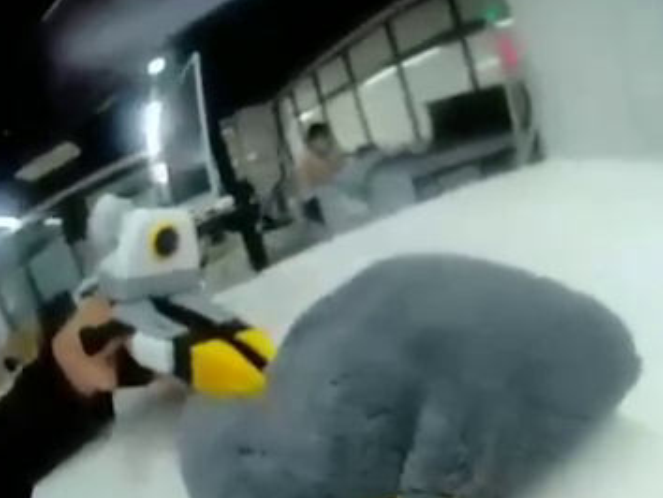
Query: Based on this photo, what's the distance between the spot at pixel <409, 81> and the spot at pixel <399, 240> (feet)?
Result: 13.7 feet
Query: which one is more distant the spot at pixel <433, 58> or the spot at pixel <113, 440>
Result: the spot at pixel <433, 58>
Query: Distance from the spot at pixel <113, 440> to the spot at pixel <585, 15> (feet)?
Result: 10.4 feet
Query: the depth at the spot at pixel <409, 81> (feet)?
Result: 13.8 feet
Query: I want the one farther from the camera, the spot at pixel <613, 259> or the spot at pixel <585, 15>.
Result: the spot at pixel <585, 15>
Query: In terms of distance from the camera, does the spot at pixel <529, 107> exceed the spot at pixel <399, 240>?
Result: yes
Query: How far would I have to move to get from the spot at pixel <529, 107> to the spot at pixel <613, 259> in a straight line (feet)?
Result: 9.4 feet
